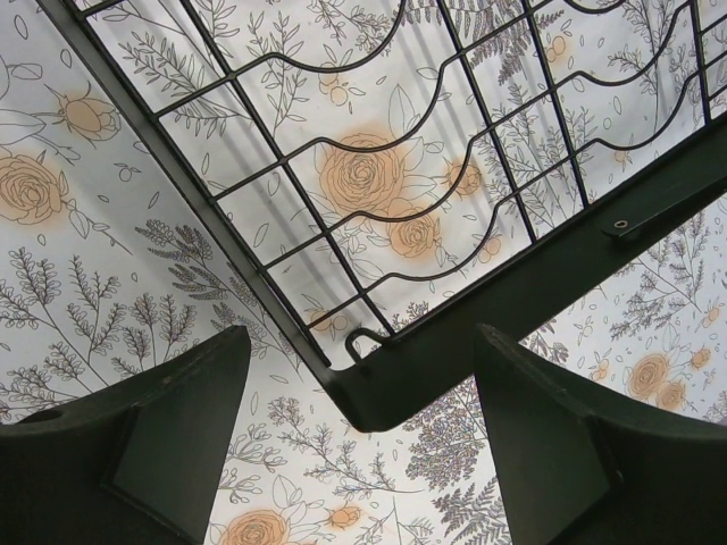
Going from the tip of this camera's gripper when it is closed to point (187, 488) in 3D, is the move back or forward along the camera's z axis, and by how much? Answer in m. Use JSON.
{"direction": "back", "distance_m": 0.052}

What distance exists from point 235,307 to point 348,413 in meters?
0.078

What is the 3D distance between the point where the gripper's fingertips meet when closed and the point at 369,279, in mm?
89

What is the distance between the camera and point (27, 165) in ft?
0.566

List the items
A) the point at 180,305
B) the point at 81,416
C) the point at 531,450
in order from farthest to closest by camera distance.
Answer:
1. the point at 180,305
2. the point at 531,450
3. the point at 81,416

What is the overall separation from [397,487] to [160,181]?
0.761 feet

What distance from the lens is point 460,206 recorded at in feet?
0.790

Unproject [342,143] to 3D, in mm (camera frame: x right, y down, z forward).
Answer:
(-10, -63, 210)

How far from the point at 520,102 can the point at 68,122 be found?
0.210m

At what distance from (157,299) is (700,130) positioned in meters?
0.311

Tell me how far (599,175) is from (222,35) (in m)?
0.219

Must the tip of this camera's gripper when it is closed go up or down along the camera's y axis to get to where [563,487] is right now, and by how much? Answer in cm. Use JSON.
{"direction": "down", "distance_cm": 2.0}

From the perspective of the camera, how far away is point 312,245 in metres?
0.221

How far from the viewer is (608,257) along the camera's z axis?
0.211m

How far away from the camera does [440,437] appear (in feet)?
0.949

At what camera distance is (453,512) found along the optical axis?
0.316 m

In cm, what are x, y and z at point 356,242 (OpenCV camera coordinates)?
(-0.4, -1.8, 22.8)

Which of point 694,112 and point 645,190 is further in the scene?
point 694,112

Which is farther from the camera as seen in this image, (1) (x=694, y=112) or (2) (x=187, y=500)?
(1) (x=694, y=112)

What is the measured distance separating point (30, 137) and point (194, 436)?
14.5cm

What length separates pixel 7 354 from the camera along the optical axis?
19.1cm

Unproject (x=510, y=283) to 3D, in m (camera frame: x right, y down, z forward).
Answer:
(0.075, 0.003, 0.228)

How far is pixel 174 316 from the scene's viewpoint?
210mm

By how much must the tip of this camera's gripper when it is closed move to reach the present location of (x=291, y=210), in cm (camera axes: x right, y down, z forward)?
(-3.3, -5.1, 6.3)

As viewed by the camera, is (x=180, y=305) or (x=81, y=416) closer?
(x=81, y=416)

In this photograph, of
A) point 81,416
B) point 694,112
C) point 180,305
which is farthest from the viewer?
point 694,112

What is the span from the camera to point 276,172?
204mm
